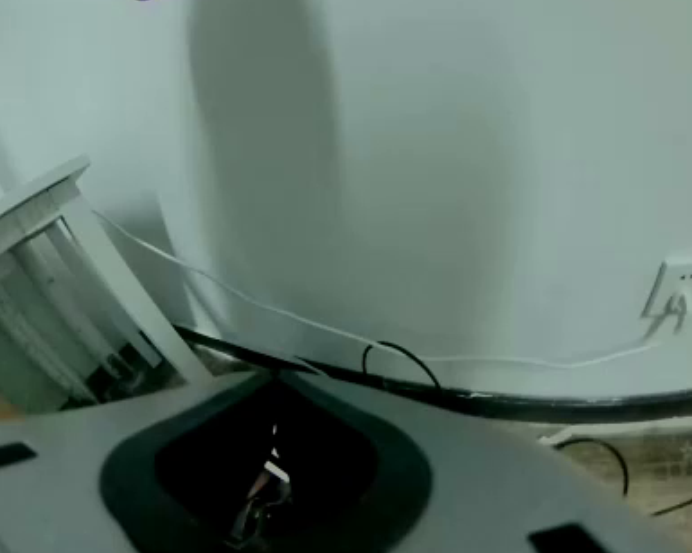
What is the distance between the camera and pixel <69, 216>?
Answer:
Roughly 11.7 inches from the viewpoint.
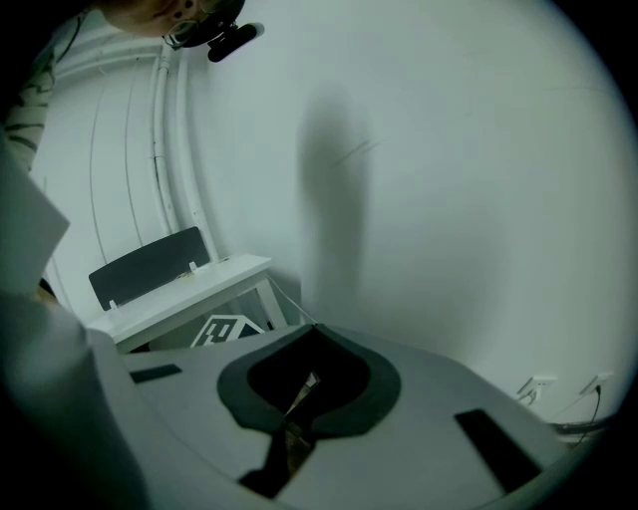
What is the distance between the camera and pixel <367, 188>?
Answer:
Roughly 12.4 inches from the viewpoint.
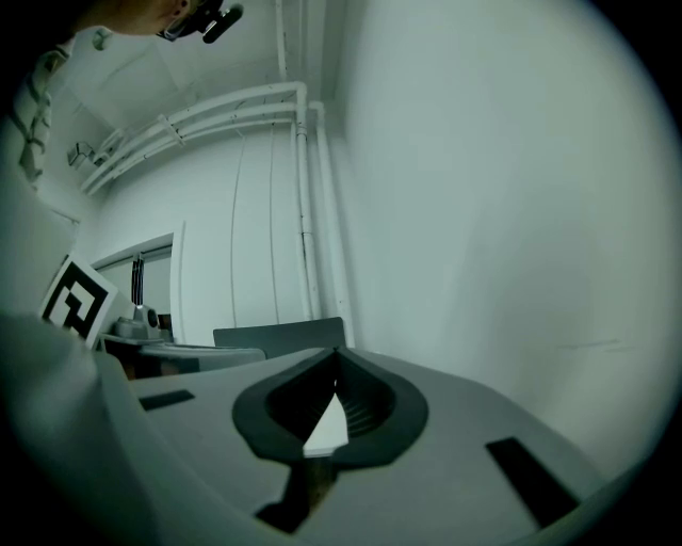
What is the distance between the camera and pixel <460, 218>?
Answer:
Roughly 15.0 inches from the viewpoint.
